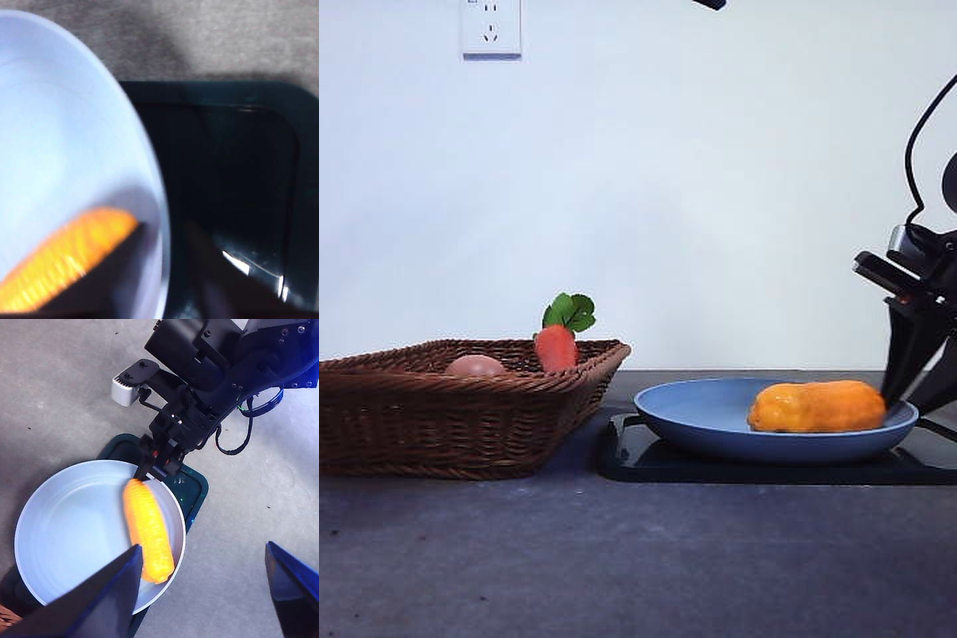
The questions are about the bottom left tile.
Looking at the corn at <148, 529>, how wide is it (inches)? Answer in JSON.
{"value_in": 1.9}
If you measured straight from the corn at <148, 529> to the grey table at <54, 385> with a ruler, what would you get (inches)? Answer in JSON.
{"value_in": 11.0}
Tell me the actual length of the corn at <148, 529>. (Unit: inches) Answer in JSON.
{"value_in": 5.7}
Say the depth of the corn at <148, 529>. (Unit: inches) Answer in JSON.
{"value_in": 15.0}
